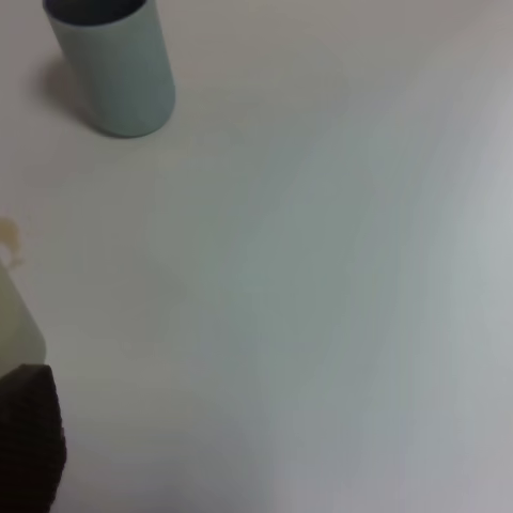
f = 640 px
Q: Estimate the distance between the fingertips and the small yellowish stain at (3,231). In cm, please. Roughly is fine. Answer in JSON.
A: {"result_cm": 37}
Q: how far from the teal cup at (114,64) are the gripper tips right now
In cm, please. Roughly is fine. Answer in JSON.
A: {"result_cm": 35}
